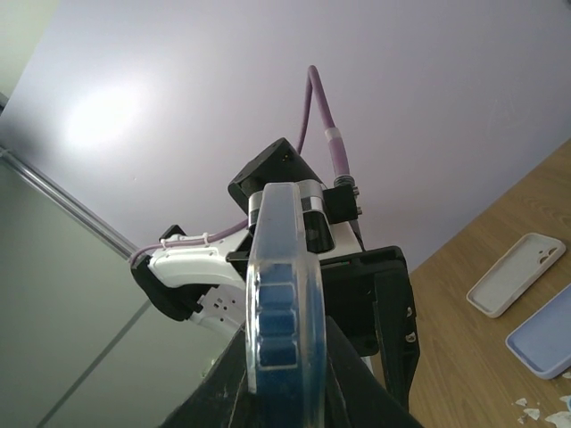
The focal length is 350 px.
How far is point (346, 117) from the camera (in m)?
0.74
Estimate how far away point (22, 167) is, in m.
0.84
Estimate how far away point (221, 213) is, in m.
0.84
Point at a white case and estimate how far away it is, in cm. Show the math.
Position in the image: (536, 251)
Endpoints: (477, 308), (551, 237)
Span in the image = sqrt((551 - 477)^2 + (308 - 237)^2) = 103 px
Real span ≈ 15.6 cm
Distance = focal length * real span / span in the image = 350 * 15.6 / 103 = 53.0 cm
